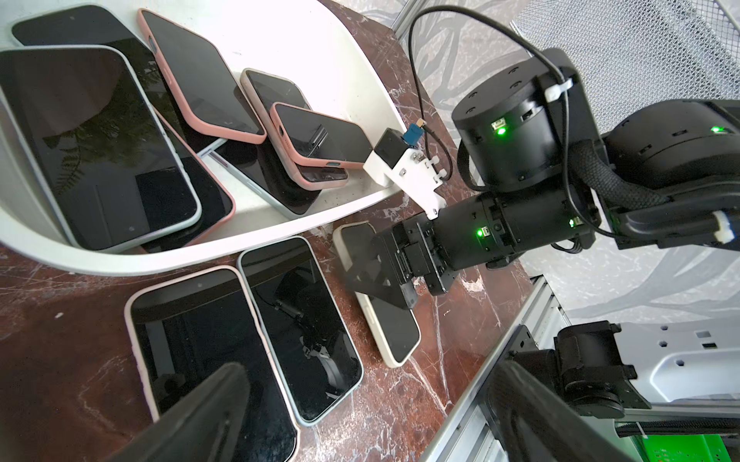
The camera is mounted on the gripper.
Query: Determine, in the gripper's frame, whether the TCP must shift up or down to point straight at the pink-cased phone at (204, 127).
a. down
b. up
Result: b. up
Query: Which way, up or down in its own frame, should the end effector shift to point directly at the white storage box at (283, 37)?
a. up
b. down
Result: a. up
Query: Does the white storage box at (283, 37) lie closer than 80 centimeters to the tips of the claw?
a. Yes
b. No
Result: a. Yes
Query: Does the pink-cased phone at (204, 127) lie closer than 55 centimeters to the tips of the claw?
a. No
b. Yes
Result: b. Yes
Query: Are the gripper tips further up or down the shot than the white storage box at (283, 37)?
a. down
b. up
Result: a. down
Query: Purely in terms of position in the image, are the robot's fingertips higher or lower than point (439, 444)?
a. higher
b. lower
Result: a. higher
